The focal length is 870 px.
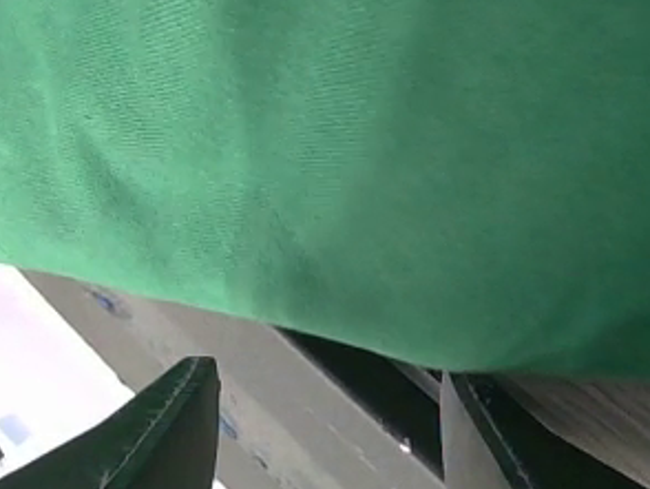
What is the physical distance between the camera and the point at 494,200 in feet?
0.333

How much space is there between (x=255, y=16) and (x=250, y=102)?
0.015 metres

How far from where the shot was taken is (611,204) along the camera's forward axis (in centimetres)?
9.0

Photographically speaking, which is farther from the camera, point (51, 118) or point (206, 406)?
point (51, 118)

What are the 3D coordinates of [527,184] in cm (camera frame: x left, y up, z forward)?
(-2.3, 0.7, 9.7)

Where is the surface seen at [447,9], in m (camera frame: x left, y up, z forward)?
(-0.013, 0.024, 0.089)

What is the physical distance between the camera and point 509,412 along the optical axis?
0.113 metres

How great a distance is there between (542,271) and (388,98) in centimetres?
2.8

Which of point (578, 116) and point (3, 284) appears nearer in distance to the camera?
point (578, 116)

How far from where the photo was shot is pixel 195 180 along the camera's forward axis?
0.464ft

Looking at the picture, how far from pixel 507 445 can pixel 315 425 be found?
99mm

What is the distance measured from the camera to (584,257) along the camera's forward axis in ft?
0.319

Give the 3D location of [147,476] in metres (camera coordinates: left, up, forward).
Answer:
(0.020, -0.026, 0.095)

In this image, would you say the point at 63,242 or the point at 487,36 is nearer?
the point at 487,36

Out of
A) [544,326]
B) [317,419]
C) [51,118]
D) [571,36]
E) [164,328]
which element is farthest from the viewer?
[164,328]

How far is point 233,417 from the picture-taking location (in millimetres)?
230

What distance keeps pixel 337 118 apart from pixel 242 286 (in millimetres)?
50

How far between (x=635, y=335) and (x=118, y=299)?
17.4cm

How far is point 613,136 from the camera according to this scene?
0.279 ft

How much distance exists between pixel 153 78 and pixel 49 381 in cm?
27.0

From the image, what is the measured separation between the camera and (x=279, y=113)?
118 millimetres

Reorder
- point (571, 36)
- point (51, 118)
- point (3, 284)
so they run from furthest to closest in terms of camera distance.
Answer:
point (3, 284), point (51, 118), point (571, 36)

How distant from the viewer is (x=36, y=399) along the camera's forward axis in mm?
420
